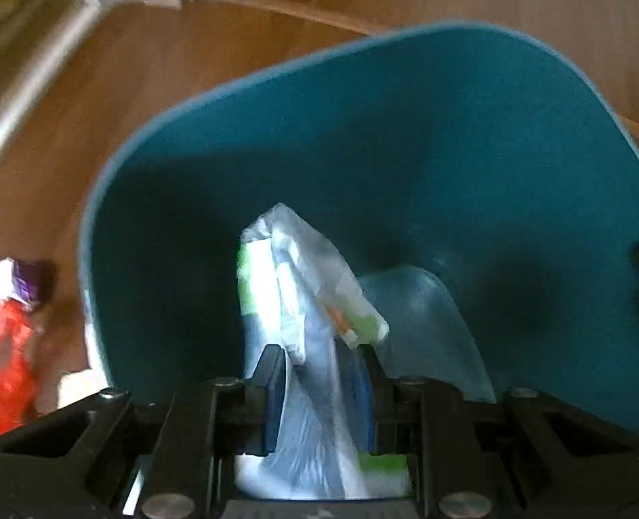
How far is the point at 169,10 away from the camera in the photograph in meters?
0.569

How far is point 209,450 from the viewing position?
7.5 centimetres

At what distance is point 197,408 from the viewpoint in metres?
0.089

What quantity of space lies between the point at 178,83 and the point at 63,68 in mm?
161

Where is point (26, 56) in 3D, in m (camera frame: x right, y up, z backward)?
(-0.354, 0.241, -0.504)

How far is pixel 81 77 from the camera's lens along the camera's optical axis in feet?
1.745

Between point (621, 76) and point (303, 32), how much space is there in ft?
1.422

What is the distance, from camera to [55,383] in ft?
1.367

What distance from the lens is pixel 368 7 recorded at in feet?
1.893

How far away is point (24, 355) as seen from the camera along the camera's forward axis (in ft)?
1.379

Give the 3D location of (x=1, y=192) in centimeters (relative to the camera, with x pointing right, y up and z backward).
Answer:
(-34.8, 7.0, -47.6)

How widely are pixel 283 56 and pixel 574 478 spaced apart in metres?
0.557

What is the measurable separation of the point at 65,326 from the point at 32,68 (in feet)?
1.074

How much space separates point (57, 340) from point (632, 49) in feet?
2.693

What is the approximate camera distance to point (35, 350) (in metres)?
0.425

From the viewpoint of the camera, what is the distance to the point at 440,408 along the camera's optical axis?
0.088m

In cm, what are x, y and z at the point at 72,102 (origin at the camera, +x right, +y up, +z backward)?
(-28.5, 17.9, -52.0)

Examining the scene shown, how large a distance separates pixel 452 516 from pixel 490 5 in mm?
688
